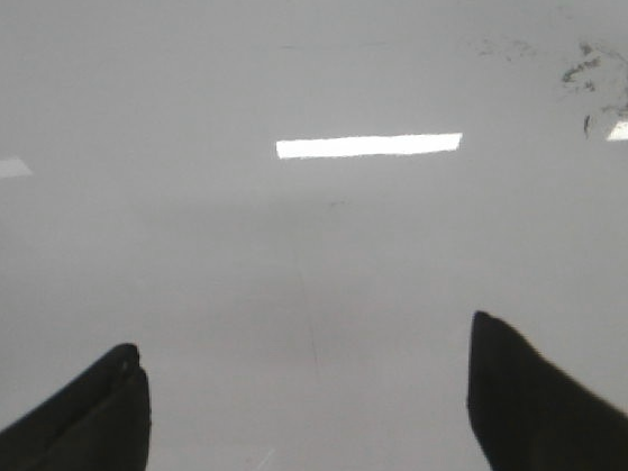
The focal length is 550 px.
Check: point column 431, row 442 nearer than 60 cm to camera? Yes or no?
yes

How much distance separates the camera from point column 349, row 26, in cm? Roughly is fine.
34 cm

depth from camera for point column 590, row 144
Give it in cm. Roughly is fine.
35 cm

